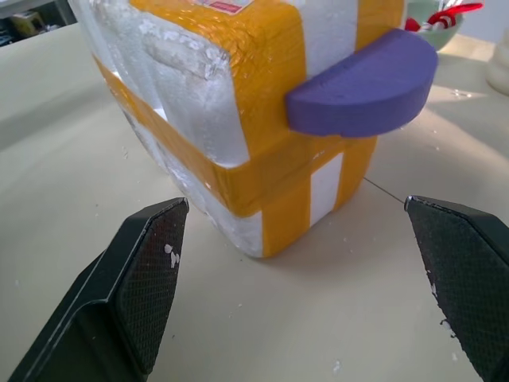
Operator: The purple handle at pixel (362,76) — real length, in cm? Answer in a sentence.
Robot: From one end to the other, the purple handle at pixel (362,76) is roughly 8.5 centimetres.
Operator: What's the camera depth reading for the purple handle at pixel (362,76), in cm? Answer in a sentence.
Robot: The camera is separated from the purple handle at pixel (362,76) by 16.5 centimetres.
